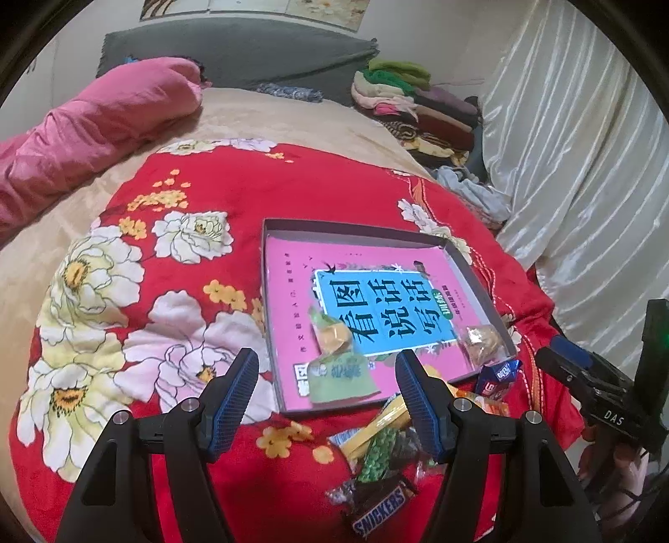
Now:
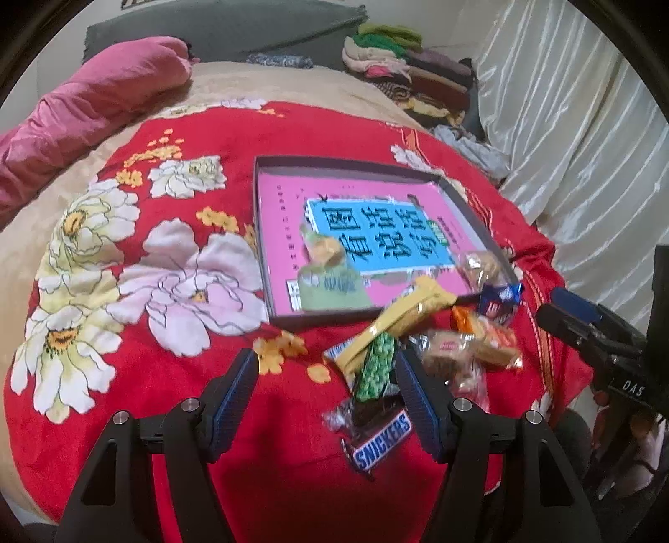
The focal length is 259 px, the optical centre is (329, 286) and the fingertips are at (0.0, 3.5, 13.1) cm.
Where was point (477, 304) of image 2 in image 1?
[475, 383]
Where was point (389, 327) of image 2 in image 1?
[392, 422]
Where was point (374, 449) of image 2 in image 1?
[371, 520]
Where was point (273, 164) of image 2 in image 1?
[281, 227]
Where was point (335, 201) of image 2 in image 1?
[343, 272]
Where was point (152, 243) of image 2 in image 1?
[158, 314]
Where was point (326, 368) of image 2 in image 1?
[330, 450]
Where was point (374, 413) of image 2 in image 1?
[372, 492]
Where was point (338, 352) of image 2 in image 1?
[342, 440]
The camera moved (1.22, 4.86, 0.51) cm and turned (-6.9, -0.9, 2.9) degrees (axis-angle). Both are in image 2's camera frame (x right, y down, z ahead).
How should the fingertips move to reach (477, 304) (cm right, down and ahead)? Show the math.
Same point in image 1: (475, 383)
Lens distortion: too large to triangulate
Depth ≈ 24.3 cm
Right of the camera ≈ 15.8 cm
Down from the camera ≈ 1.9 cm
From the fingertips = (right, down, depth) - fingertips = (15.8, 1.9, 24.3) - (0.0, 3.5, 13.1) = (15.8, -1.6, 11.2) cm
Would the fingertips close on that exact spot? no
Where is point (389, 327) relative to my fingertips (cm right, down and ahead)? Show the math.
Same point in image 1: (392, 422)
Lens distortion: too large to triangulate
Depth ≈ 17.5 cm
Right of the camera ≈ 4.2 cm
Down from the camera ≈ 2.9 cm
From the fingertips = (right, down, depth) - fingertips = (4.2, 2.9, 17.5) - (0.0, 3.5, 13.1) = (4.2, -0.6, 4.4) cm
Would the fingertips close on that exact spot? no
